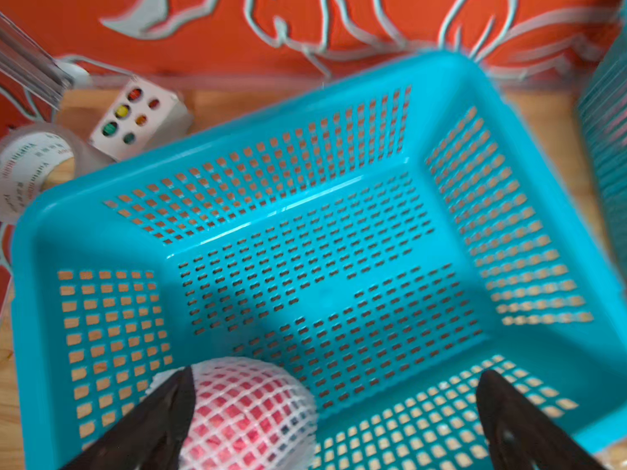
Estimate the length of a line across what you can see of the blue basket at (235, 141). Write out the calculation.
Physical size ≈ 35.7 cm
Edges: (19, 389), (586, 231)
Size in the image = √((586 − 19)² + (389 − 231)²) = 589 px
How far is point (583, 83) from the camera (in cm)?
33.6
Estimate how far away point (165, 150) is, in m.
0.201
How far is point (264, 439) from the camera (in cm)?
18.3
